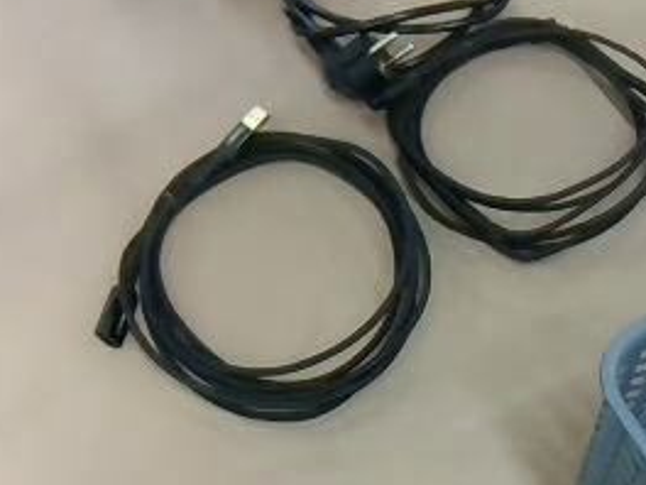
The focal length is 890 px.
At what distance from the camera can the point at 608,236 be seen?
47.8 centimetres

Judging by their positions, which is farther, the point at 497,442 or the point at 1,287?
the point at 1,287

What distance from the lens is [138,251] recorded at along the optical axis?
1.590 ft

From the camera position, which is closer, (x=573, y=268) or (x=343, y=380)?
(x=343, y=380)

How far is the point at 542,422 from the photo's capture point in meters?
0.423

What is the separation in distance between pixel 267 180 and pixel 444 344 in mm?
146

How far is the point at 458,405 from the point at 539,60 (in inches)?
9.65

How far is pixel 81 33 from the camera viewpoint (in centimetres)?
60.4

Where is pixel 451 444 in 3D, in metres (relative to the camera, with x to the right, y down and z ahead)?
(0.062, 0.098, 0.422)

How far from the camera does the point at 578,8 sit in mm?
579

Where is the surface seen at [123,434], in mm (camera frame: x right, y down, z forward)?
(-103, 96, 439)

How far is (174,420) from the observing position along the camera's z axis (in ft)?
1.449

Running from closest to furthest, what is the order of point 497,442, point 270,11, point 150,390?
point 497,442 < point 150,390 < point 270,11

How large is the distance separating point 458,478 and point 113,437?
0.176 m

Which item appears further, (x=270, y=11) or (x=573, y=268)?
(x=270, y=11)

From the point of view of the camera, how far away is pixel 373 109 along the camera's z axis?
1.739 feet

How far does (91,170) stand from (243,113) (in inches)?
3.93

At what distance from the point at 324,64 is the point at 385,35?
0.194 feet

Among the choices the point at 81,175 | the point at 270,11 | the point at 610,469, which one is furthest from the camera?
the point at 270,11

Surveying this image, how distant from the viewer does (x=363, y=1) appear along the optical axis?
0.594 m

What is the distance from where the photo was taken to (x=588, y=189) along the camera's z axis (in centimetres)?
49.8

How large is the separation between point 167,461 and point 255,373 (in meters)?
0.063

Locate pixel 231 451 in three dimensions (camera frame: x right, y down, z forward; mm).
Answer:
(-47, 103, 429)
